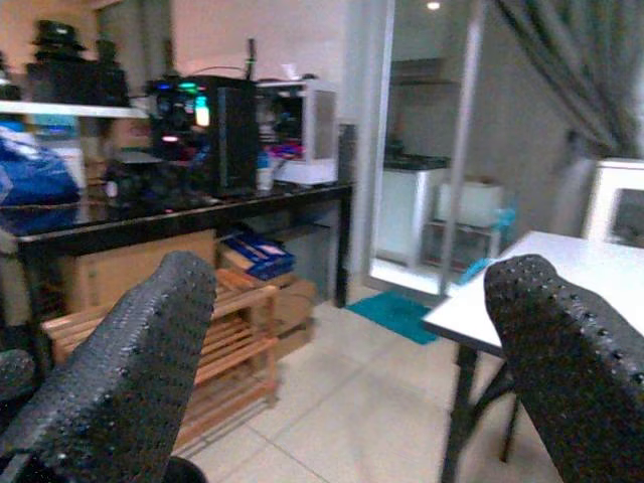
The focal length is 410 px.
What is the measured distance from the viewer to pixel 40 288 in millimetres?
968

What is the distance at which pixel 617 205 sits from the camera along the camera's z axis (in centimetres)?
120.9

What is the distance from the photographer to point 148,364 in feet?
0.217

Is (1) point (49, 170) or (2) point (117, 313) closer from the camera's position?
(2) point (117, 313)

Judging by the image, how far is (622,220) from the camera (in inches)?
47.74

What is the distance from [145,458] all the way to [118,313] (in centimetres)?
2.4

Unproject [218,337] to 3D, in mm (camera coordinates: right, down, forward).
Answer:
(-318, 301, 1228)

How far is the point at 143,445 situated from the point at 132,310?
0.072ft

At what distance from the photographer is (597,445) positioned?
0.213 feet

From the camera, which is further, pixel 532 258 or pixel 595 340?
pixel 532 258

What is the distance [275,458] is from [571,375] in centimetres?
119.9

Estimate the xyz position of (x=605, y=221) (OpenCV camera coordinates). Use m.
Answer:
(0.848, -0.050, 1.219)

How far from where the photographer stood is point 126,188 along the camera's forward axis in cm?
117.6

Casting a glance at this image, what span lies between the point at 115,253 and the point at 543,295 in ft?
3.810

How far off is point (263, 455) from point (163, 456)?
46.99 inches

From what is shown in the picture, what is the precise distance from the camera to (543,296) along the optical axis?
0.080 m

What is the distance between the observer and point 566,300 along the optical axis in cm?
7.5

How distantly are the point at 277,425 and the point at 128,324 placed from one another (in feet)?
4.189

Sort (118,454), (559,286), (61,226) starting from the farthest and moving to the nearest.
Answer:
(61,226) → (559,286) → (118,454)

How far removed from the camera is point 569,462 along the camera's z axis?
0.072 m

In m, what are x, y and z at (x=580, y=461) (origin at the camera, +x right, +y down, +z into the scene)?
(0.043, 0.038, 0.069)

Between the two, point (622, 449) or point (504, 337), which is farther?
point (504, 337)

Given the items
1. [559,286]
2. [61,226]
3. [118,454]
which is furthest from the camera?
[61,226]
